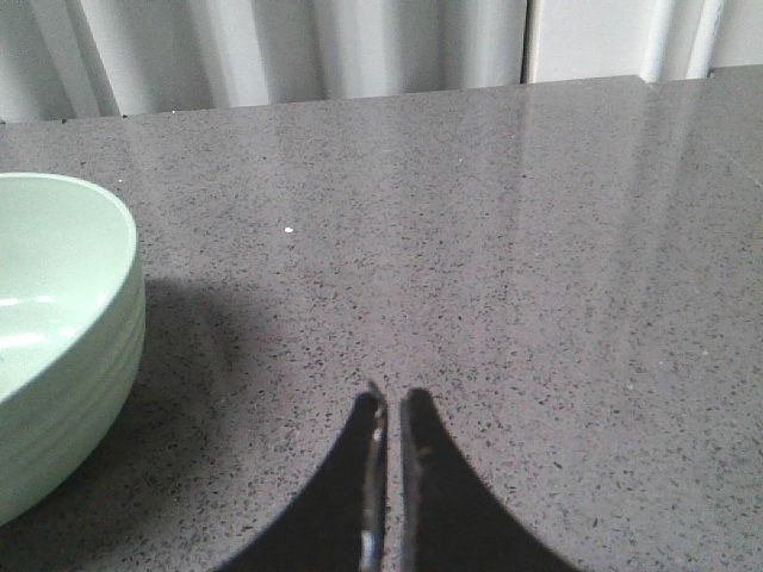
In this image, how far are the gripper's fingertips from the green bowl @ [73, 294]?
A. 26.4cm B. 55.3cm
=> A
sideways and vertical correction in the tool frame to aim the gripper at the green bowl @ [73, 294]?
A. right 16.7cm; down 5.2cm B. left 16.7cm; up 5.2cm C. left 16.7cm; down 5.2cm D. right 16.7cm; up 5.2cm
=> C
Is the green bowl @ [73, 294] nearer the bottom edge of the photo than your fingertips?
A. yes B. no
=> B
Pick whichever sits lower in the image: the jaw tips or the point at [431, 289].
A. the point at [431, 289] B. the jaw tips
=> B
